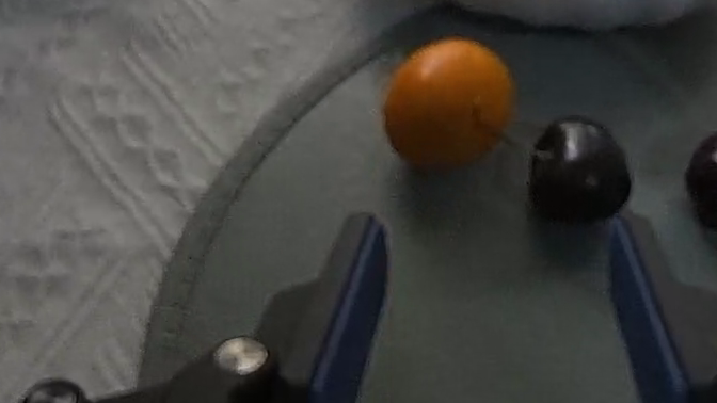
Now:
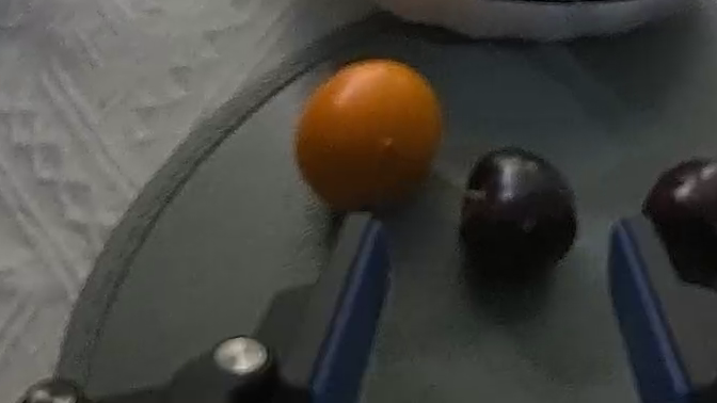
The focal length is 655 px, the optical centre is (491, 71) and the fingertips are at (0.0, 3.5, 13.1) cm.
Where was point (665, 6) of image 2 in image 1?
[700, 1]
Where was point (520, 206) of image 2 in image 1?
[584, 165]
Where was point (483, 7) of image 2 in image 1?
out of view
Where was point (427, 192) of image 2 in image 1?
[499, 154]
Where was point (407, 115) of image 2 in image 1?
[487, 84]
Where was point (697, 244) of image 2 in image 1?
out of view
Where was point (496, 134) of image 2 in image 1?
[560, 105]
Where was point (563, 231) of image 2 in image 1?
[620, 189]
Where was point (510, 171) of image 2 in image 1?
[574, 135]
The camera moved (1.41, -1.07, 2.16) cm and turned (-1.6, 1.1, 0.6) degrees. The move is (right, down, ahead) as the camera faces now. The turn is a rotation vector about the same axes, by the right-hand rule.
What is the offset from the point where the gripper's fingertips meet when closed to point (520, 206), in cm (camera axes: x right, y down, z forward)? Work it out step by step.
In image 1: (584, 165)
Lens distortion: small
Corrected for the turn = (584, 165) rotated by (1.6, -1.1, -0.6) degrees = (572, 145)
Shift in y = 145 - 206 = -61 px
Pixels from centre = 145 - 71 = 74 px
Depth = (focal length × move down - pixels from centre × move ahead) / shift = (655 × (-1.07) - 74 × 2.16) / (-61) = (-700.85 - 159.84) / (-61) = -860.69 / (-61) = 14.1 cm
Right of the camera = (x - centre x) × depth / focal length = (520 - 491) × 14.1 / 655 = 0.6 cm
Down from the camera = (y - centre y) × depth / focal length = (206 - 71) × 14.1 / 655 = 2.9 cm
Offset = (right, down, depth) - fingertips = (0.6, 2.9, 14.1) - (0.0, 3.5, 13.1) = (0.6, -0.6, 1.0) cm
Between the fingers? maybe
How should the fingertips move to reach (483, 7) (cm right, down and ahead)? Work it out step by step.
In image 1: out of view, so can't triangulate
Depth ≈ 17.0 cm
Right of the camera = (x - centre x) × depth / focal length = (483 - 491) × 17.0 / 655 = -0.2 cm
Down from the camera = (y - centre y) × depth / focal length = (7 - 71) × 17.0 / 655 = -1.7 cm
Offset = (right, down, depth) - fingertips = (-0.2, -1.7, 17.0) - (0.0, 3.5, 13.1) = (-0.2, -5.2, 3.9) cm
Between the fingers? no
